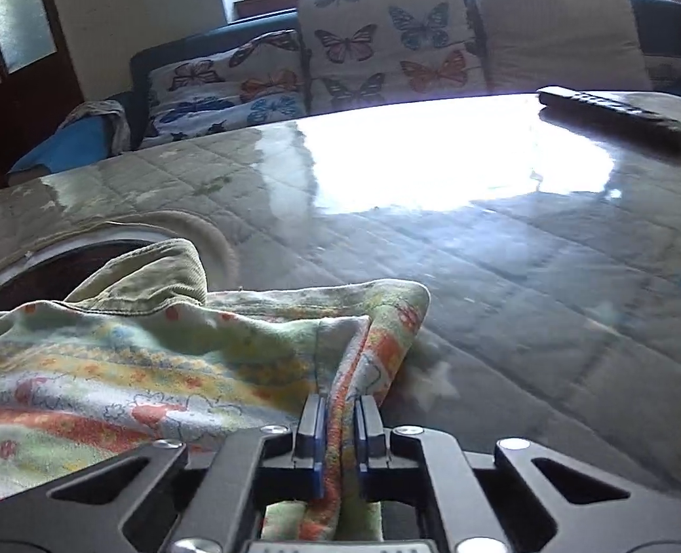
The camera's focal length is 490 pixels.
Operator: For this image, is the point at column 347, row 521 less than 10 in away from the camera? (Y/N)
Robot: Y
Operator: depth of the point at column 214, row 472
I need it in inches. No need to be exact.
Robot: 3 in
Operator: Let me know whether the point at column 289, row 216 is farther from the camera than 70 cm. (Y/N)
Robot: N
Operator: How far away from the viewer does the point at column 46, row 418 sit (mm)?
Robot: 158 mm
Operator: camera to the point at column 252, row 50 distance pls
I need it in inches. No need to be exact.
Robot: 64 in
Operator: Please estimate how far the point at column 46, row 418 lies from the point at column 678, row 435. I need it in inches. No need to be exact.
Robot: 9 in
